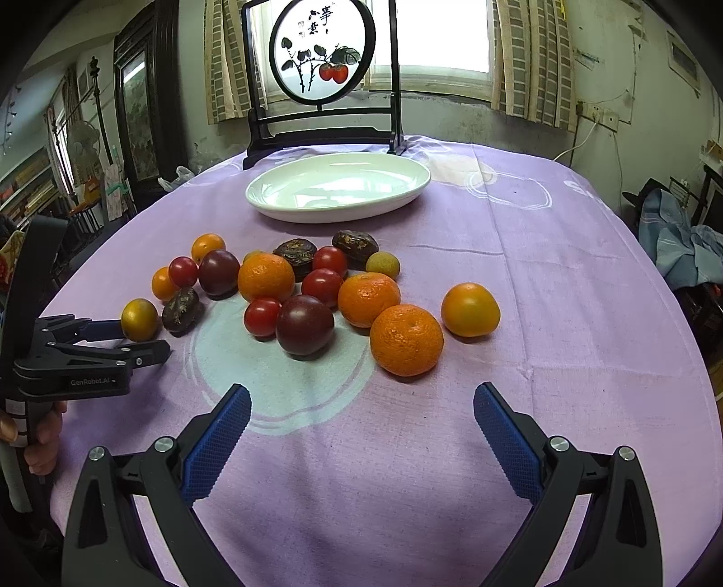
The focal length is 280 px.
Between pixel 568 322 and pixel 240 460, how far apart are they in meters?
0.254

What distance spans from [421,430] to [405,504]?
43 mm

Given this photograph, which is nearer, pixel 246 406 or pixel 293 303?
pixel 246 406

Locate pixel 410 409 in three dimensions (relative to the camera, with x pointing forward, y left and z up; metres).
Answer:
(0.151, -0.027, -0.058)

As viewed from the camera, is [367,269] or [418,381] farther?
[367,269]

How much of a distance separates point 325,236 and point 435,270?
0.122m

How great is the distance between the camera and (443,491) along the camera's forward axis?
0.114 m

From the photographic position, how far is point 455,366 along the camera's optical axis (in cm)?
16.9

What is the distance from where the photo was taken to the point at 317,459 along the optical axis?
132 mm

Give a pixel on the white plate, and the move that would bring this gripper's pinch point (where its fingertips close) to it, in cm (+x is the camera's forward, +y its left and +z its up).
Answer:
(336,209), offset (13.4, 2.7, 13.4)

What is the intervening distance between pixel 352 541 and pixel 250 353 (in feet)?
0.458

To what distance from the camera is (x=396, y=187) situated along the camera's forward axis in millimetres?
368

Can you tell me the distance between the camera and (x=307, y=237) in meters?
0.290

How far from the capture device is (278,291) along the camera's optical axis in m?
0.200

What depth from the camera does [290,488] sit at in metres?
0.120

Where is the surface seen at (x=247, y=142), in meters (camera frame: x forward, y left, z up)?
(1.174, 0.598, 0.860)

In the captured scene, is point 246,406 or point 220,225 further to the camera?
point 220,225

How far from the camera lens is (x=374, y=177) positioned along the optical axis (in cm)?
39.7
